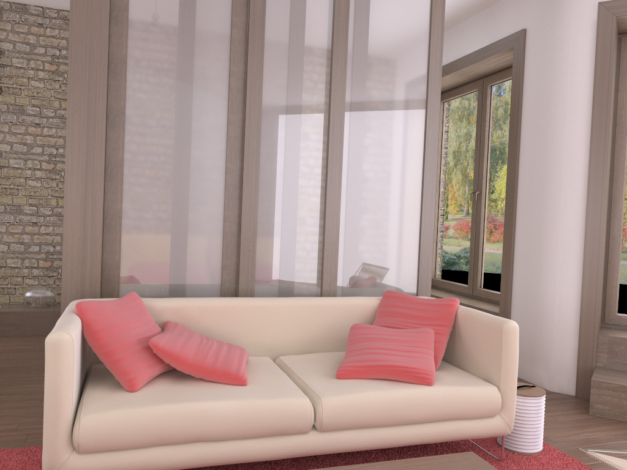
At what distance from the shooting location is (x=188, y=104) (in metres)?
3.29

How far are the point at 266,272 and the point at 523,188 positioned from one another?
7.74ft

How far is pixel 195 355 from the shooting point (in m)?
2.57

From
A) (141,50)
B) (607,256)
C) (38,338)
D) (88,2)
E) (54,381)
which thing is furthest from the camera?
(38,338)

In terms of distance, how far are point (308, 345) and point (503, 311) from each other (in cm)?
216

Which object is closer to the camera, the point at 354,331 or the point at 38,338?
the point at 354,331

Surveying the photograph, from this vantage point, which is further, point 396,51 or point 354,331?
point 396,51

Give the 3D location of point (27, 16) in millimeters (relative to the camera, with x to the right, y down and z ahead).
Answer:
(-2848, -2176, 5413)

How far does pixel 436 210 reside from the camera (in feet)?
20.8

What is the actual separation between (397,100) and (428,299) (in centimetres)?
136

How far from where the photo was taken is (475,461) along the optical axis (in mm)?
1936

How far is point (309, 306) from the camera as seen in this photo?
3.22 meters

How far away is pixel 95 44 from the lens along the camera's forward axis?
3003mm

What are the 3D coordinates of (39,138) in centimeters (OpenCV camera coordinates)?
(-277, -98, 549)

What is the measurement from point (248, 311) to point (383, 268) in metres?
1.03

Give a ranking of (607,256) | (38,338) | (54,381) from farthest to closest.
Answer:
(38,338), (607,256), (54,381)

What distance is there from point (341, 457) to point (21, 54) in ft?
16.4

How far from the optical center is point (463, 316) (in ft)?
10.1

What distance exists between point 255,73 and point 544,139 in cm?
237

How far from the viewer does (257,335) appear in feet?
10.3

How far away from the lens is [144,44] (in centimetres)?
320

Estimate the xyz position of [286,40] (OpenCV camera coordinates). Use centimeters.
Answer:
(-17, -123, 342)

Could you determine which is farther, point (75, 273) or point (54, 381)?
point (75, 273)
